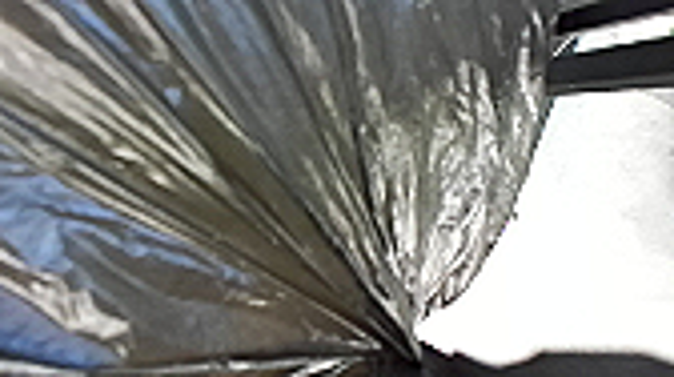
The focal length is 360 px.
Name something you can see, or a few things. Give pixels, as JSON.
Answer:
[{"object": "trash bag", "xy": [294, 150]}]

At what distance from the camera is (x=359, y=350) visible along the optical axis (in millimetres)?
129

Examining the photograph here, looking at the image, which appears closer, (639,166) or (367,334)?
(367,334)

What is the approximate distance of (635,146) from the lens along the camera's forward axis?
117.6cm

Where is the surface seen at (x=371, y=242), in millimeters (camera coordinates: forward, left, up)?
(129, -12, -19)

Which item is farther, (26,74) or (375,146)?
(375,146)

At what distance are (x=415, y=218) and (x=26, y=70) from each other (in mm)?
126

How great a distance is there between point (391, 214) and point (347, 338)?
0.153ft

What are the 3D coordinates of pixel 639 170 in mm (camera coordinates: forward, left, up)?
(1199, -1000, 60)

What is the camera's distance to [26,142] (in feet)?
0.33

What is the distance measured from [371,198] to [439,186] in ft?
0.10

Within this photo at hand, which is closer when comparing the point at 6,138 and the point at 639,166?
the point at 6,138

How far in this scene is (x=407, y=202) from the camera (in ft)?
0.45

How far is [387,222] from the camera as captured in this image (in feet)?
0.44

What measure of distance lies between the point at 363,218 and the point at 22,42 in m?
0.11

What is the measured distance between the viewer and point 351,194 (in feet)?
0.42

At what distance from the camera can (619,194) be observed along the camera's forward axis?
1190mm

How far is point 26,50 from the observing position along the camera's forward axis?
0.306 feet
